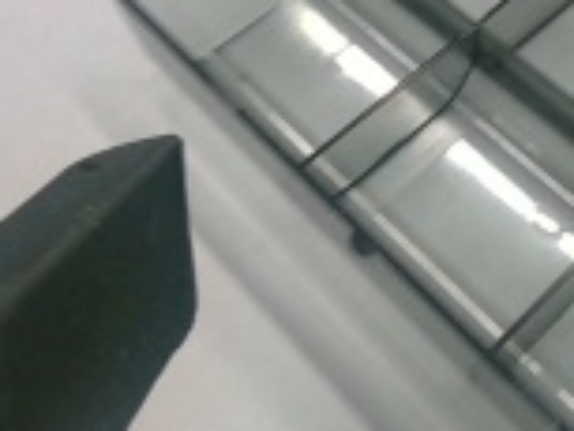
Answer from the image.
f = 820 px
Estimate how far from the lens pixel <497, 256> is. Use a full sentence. Seen from the camera, pixel <497, 256> lies at a depth of 19.3 cm.
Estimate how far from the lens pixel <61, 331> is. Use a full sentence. Seen from the camera, pixel <61, 331> lies at a depth of 7.5 cm.
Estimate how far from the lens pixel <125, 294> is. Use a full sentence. Seen from the camera, pixel <125, 294> lies at a depth of 8.6 cm.
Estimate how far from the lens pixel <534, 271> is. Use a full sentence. Seen from the camera, pixel <534, 271> lies at a depth of 18.9 cm.
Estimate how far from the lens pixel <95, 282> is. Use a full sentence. Seen from the camera, pixel <95, 282> lies at a depth of 8.0 cm.
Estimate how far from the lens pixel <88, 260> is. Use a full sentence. Seen from the camera, pixel <88, 260> lies at a depth of 7.9 cm.
